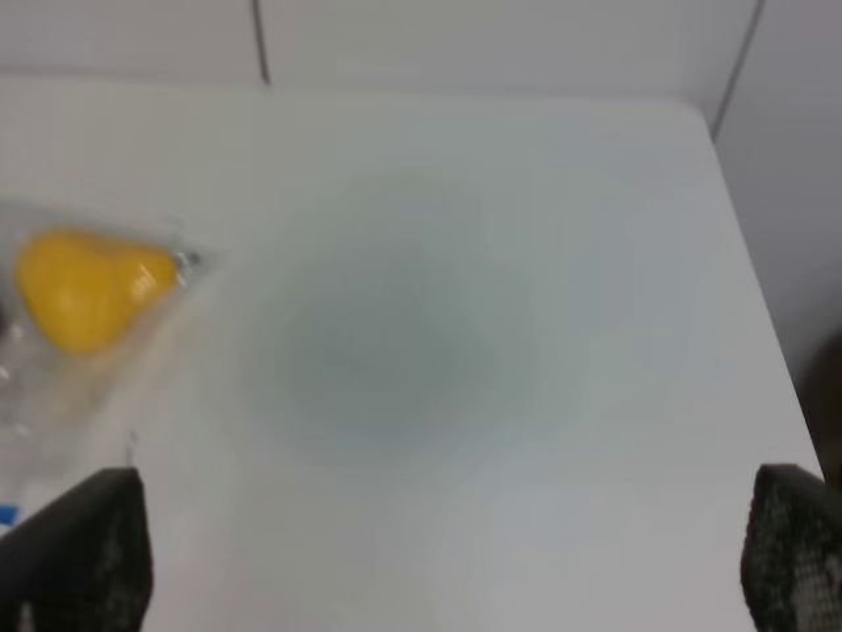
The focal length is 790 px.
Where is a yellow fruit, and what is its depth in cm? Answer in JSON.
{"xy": [83, 285], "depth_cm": 49.7}
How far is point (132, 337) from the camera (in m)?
0.529
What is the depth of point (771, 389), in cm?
51.4
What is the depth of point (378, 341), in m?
0.532
